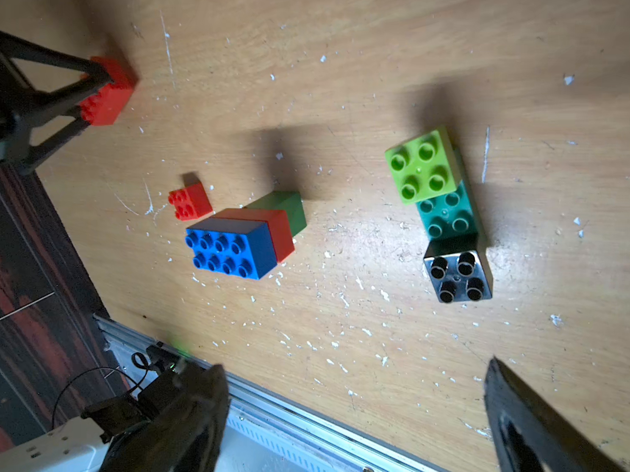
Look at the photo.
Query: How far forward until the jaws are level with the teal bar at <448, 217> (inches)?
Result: About 3.7 inches
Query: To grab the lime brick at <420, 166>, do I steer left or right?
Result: Right
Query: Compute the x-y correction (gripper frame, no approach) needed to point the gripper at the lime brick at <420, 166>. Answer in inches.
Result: Right 1.4 inches and up 1.7 inches
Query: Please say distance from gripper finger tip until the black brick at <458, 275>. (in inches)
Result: About 3.7 inches
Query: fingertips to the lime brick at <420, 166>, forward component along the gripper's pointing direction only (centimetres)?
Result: About 8.4 centimetres
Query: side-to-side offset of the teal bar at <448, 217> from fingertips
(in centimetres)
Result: Right 5.9 centimetres
